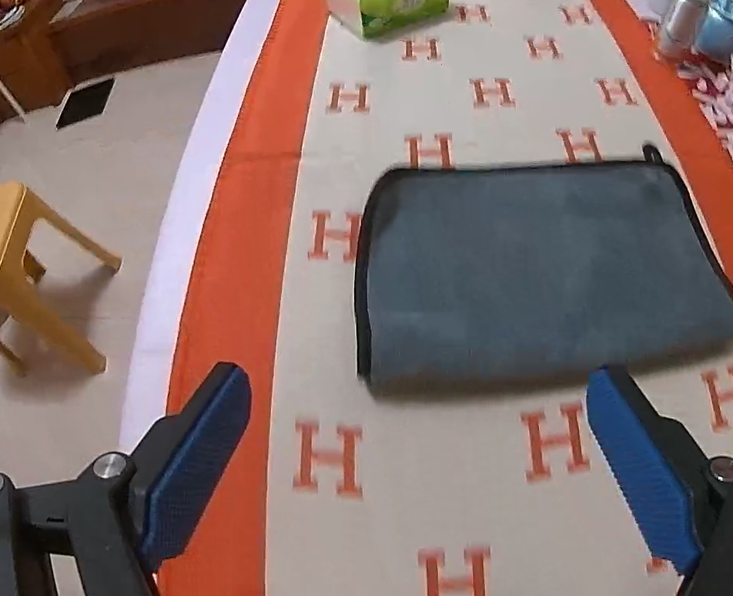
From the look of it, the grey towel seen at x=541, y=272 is 329 mm from the camera.
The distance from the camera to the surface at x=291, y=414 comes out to 315 mm.
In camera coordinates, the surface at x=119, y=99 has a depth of 1705 mm.
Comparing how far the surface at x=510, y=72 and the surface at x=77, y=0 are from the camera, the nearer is the surface at x=510, y=72.
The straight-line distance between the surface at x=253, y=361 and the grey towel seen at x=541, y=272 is 219 mm.
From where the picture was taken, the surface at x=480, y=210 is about 365 mm away.
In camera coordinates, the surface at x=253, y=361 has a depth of 335 mm.
